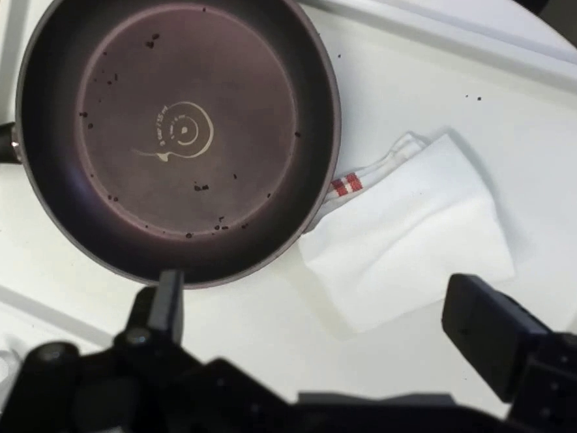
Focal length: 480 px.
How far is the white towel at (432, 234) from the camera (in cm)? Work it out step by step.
True size ≈ 18.4 cm
Endpoints: (332, 303), (492, 195)
Apparent size = √((492 − 332)² + (303 − 195)²) = 193 px
Distance = focal length × true size ÷ apparent size = 480 × 18.4 ÷ 193 = 45.8 cm
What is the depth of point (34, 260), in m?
0.593
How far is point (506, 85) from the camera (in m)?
0.422
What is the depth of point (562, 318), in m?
0.463
